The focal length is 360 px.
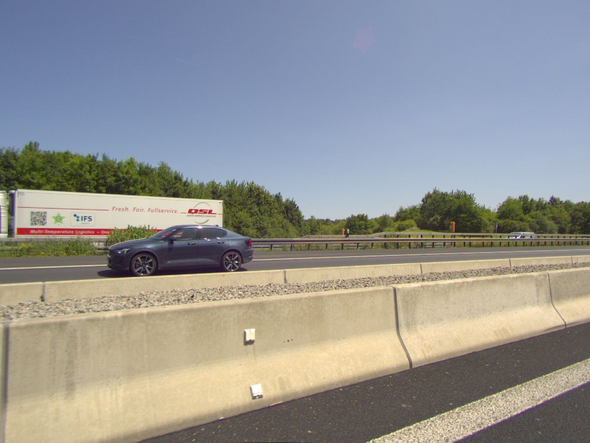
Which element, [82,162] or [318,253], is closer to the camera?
[318,253]

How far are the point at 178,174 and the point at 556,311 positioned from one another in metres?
56.4

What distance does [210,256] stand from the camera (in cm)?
1134

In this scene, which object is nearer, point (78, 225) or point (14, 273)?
point (14, 273)

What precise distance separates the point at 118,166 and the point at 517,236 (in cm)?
4928

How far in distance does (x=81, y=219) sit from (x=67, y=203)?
4.30ft

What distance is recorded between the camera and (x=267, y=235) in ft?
41.4

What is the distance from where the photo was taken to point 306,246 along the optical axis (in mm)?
22685

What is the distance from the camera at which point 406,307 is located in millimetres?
4201

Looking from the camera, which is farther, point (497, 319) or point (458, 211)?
point (458, 211)

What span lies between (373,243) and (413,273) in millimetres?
21103

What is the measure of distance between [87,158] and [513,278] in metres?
54.4

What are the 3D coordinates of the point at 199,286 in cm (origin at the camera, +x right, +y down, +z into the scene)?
(-142, 93, 531)

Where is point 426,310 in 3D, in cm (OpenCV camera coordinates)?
(154, 100, 436)

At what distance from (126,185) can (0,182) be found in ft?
46.0

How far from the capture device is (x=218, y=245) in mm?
11475

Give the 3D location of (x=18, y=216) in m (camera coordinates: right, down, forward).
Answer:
(-16.87, -0.30, 21.36)

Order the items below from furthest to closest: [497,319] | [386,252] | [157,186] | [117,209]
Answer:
[157,186] → [117,209] → [386,252] → [497,319]

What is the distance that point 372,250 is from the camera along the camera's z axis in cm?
2166

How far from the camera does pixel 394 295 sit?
13.4ft

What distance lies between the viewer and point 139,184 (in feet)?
167

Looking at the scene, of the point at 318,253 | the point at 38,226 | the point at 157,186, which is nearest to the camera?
the point at 318,253

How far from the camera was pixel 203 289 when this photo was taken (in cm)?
507
